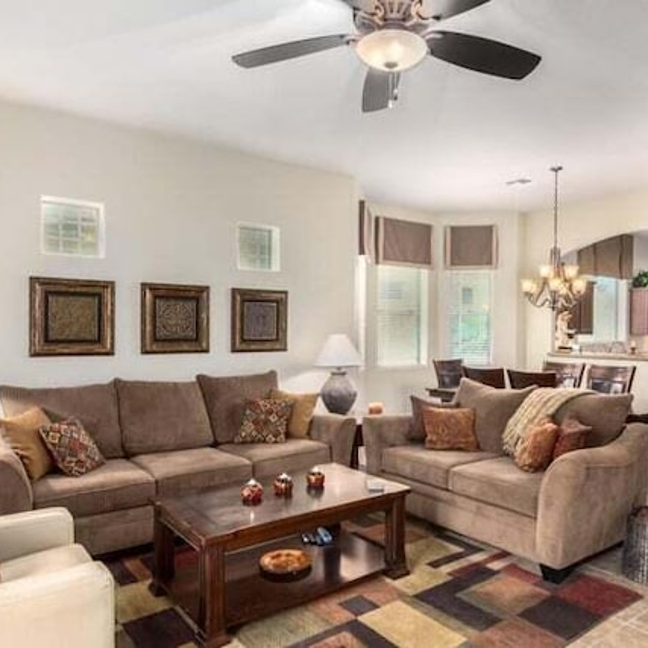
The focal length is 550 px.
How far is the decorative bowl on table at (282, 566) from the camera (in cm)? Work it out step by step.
Edges: (258, 564), (312, 564)
Real size: about 26.9 cm
Apparent size = 312 - 258 = 54 px
Distance = focal length * real size / apparent size = 550 * 26.9 / 54 = 274.0 cm
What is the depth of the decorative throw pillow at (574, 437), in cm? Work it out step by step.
Edges: (574, 418), (554, 460)
Real size: about 27.0 cm
Apparent size = sqrt((574 - 554)^2 + (460 - 418)^2) = 47 px
Distance = focal length * real size / apparent size = 550 * 27.0 / 47 = 316.0 cm
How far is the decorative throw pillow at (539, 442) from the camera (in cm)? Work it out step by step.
Edges: (546, 419), (530, 472)
Real size: about 32.8 cm
Apparent size = sqrt((546 - 530)^2 + (472 - 419)^2) = 55 px
Distance = focal length * real size / apparent size = 550 * 32.8 / 55 = 328.0 cm
